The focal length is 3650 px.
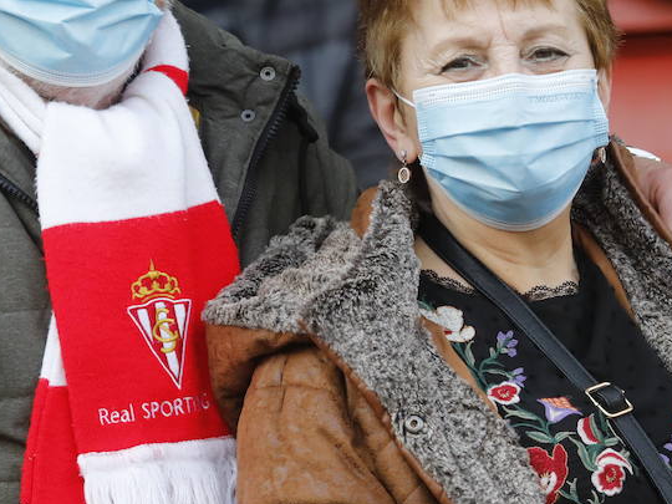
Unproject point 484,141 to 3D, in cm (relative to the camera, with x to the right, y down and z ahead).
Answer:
(15, -11, 369)

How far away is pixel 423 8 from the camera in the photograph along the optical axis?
3.80 meters

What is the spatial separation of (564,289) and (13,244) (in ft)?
1.93

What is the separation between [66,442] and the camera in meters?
3.67

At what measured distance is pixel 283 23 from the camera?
7.00 m

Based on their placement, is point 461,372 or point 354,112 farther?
point 354,112

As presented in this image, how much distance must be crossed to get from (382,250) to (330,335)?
0.23 meters

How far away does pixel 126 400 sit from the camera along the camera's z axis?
3688mm

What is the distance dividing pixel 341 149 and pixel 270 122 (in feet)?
7.23

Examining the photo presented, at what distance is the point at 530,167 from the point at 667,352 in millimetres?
268

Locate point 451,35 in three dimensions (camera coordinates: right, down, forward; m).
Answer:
(0.12, -0.22, 3.77)

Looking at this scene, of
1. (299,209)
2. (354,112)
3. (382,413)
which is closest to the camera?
(382,413)

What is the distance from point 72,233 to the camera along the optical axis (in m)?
3.72

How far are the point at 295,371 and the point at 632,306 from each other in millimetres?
533

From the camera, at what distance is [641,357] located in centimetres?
378

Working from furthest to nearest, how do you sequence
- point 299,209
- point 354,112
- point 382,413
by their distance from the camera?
point 354,112
point 299,209
point 382,413

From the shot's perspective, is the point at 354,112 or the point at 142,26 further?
the point at 354,112

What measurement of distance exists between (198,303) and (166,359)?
0.31ft

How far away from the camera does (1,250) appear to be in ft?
12.3

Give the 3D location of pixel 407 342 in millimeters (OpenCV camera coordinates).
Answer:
(69, 88, 3528)

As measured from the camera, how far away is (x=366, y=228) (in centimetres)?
375

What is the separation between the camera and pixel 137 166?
3.78 m
